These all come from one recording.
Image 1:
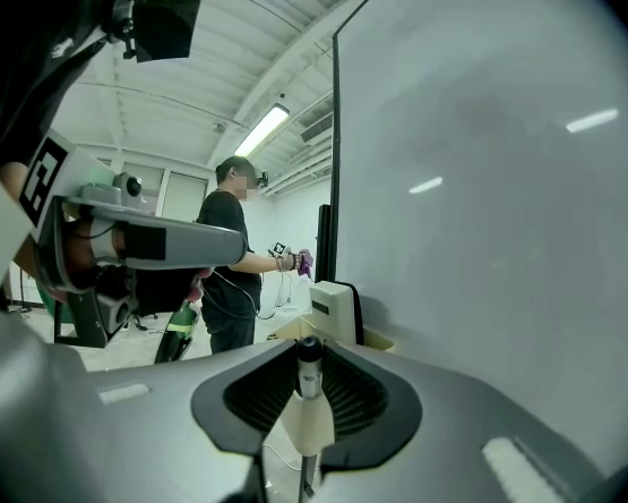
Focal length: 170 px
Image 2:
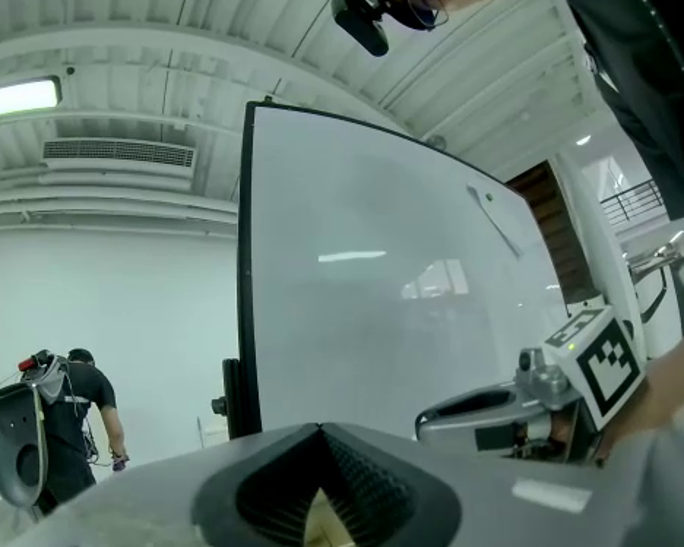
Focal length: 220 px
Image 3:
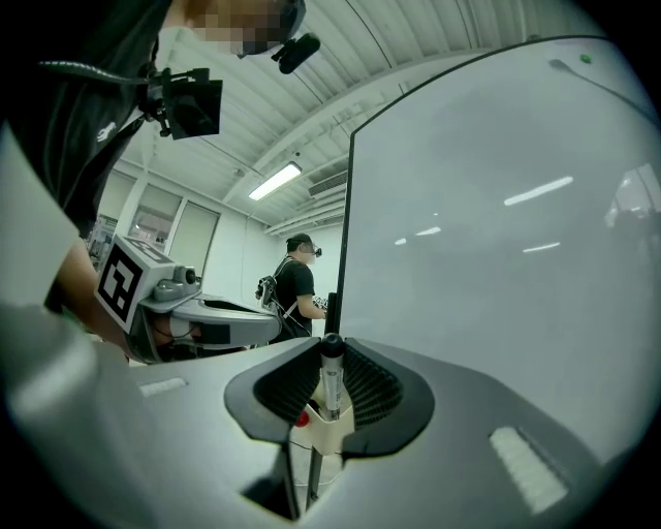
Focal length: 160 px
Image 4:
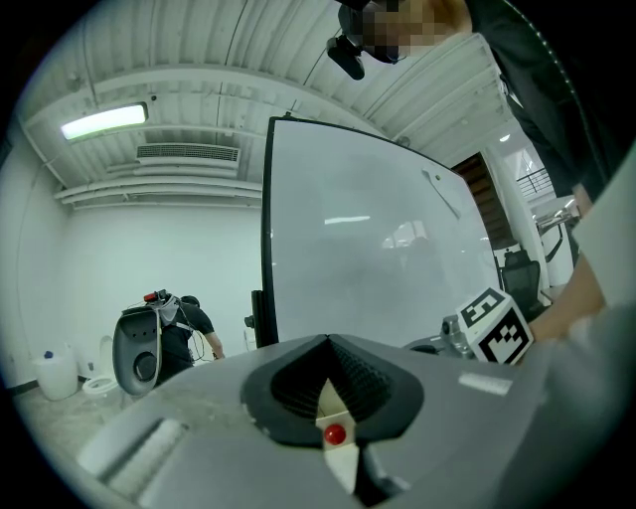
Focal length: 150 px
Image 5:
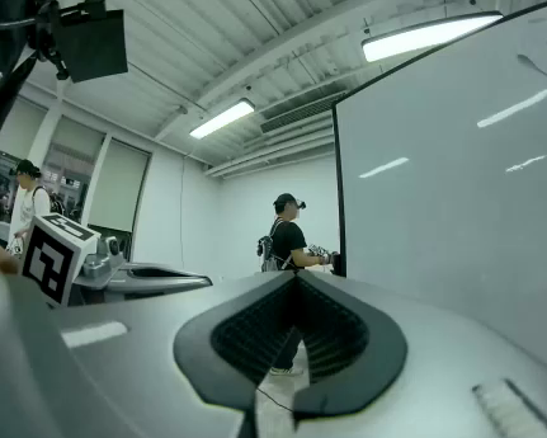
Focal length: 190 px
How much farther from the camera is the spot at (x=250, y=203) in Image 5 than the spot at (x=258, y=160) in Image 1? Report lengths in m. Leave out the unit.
0.79
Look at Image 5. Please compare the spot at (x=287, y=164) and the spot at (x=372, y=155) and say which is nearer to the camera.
spot at (x=372, y=155)
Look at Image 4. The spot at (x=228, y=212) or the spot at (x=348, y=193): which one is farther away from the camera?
spot at (x=228, y=212)
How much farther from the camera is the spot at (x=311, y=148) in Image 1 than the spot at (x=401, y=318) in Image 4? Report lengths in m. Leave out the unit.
2.17
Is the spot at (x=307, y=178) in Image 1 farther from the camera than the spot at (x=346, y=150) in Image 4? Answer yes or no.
yes
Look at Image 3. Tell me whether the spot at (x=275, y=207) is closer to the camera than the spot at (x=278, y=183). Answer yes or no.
no
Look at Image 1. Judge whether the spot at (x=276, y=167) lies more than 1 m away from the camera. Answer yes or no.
yes
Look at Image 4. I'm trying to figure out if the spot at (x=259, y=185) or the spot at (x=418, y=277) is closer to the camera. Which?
spot at (x=418, y=277)
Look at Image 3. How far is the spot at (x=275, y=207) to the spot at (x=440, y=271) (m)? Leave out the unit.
3.62
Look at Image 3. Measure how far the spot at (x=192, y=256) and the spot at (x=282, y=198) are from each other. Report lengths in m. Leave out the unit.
2.33
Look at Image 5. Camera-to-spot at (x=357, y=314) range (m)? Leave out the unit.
0.07
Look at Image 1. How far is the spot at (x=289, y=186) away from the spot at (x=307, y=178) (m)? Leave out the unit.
0.64
